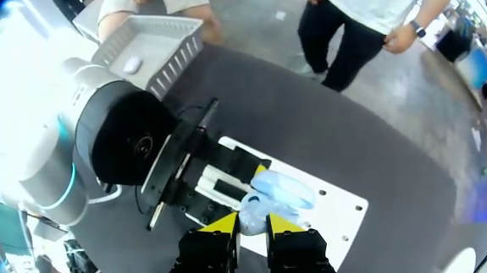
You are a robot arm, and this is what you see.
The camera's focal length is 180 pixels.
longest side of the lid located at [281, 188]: 45mm
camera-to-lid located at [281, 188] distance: 118mm
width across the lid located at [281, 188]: 20mm
